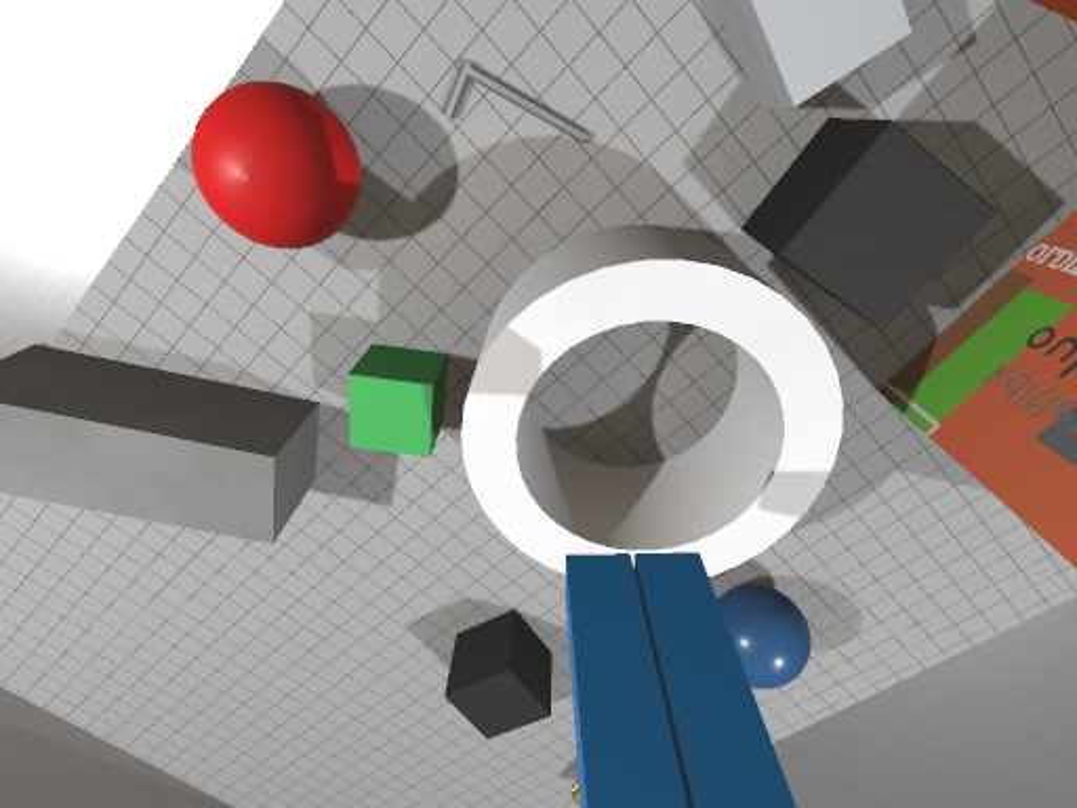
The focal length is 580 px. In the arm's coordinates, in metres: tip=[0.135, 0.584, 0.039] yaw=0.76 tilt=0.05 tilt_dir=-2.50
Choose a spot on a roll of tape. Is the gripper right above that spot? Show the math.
Roll of tape: at (686, 489)
Where the gripper would land: (601, 380)
Gap right in the image ≈ 0.031 m
Gap up in the image ≈ -0.032 m
Image right, in the arm's axes = (cos(yaw), sin(yaw)) = (cos(0.76), sin(0.76)) = (0.725, 0.689)
Image up, in the arm's axes = (-sin(yaw), cos(yaw)) = (-0.689, 0.725)
Move = gap right × image right + gap up × image up = 0.031 × (0.725, 0.689) + (-0.032) × (-0.689, 0.725) = (0.045, -0.002) m
New position = tip + move = (0.135, 0.584) + (0.045, -0.002) = (0.180, 0.582) m
Length of the move = √(0.045² + (-0.002)²) = 0.045 m
Lined up (within 0.02 m)? 0.045 ≥ 0.02, so no
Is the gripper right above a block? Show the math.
Block: at (396, 400)
Where the gripper would land: (601, 380)
Gap right in the image ≈ -0.067 m
Gap up in the image ≈ 0.005 m (measured in the arm's xy plane; from this camera angle, the point appears below the landing spot)
Image right, in the arm's axes = (cos(yaw), sin(yaw)) = (cos(0.76), sin(0.76)) = (0.725, 0.689)
Image up, in the arm's axes = (-sin(yaw), cos(yaw)) = (-0.689, 0.725)
Move = gap right × image right + gap up × image up = -0.067 × (0.725, 0.689) + 0.005 × (-0.689, 0.725) = (-0.052, -0.043) m
New position = tip + move = (0.135, 0.584) + (-0.052, -0.043) = (0.083, 0.541) m
Length of the move = √((-0.052)² + (-0.043)²) = 0.067 m
Lined up (within 0.02 m)? 0.067 ≥ 0.02, so no
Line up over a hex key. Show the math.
Hex key: at (510, 95)
Where the gripper would land: (601, 380)
Gap right in the image ≈ -0.029 m
Gap up in the image ≈ 0.091 m
Image right, in the arm's axes = (cos(yaw), sin(yaw)) = (cos(0.76), sin(0.76)) = (0.725, 0.689)
Image up, in the arm's axes = (-sin(yaw), cos(yaw)) = (-0.689, 0.725)
Move = gap right × image right + gap up × image up = -0.029 × (0.725, 0.689) + 0.091 × (-0.689, 0.725) = (-0.084, 0.046) m
New position = tip + move = (0.135, 0.584) + (-0.084, 0.046) = (0.051, 0.630) m
Length of the move = √((-0.084)² + 0.046²) = 0.096 m
Already lined up (within 0.02 m)? 0.096 ≥ 0.02, so no
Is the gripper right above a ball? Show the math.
Ball: at (766, 634)
Where the gripper would land: (601, 380)
Gap right in the image ≈ 0.064 m
Gap up in the image ≈ -0.090 m
Image right, in the arm's axes = (cos(yaw), sin(yaw)) = (cos(0.76), sin(0.76)) = (0.725, 0.689)
Image up, in the arm's axes = (-sin(yaw), cos(yaw)) = (-0.689, 0.725)
Move = gap right × image right + gap up × image up = 0.064 × (0.725, 0.689) + (-0.090) × (-0.689, 0.725) = (0.108, -0.021) m
New position = tip + move = (0.135, 0.584) + (0.108, -0.021) = (0.243, 0.563) m
Length of the move = √(0.108² + (-0.021)²) = 0.110 m
Lined up (within 0.02 m)? 0.110 ≥ 0.02, so no
